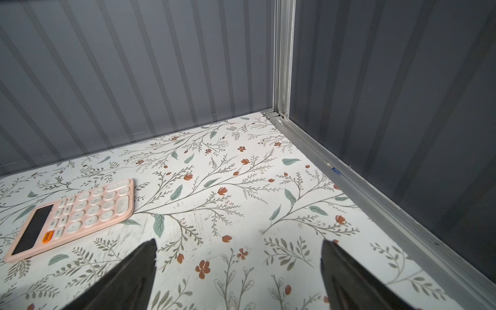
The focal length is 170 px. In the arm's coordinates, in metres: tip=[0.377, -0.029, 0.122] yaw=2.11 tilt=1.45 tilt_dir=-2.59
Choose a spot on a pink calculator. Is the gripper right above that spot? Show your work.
Pink calculator: pixel (68, 218)
Where the gripper would land: below the image
Error right in the image ≈ -0.258 m
Error up in the image ≈ 0.105 m
Image right, in the arm's axes = (cos(yaw), sin(yaw)) = (cos(2.11), sin(2.11)) = (-0.513, 0.858)
Image up, in the arm's axes = (-sin(yaw), cos(yaw)) = (-0.858, -0.513)
Move = error right × image right + error up × image up = -0.258 × (-0.513, 0.858) + 0.105 × (-0.858, -0.513) = (0.042, -0.275) m
Target = tip + move = (0.377, -0.029) + (0.042, -0.275) = (0.419, -0.304) m
Distance to move = √(0.042² + (-0.275)²) = 0.278 m
Lined up (within 0.02 m)? 0.278 ≥ 0.02, so no
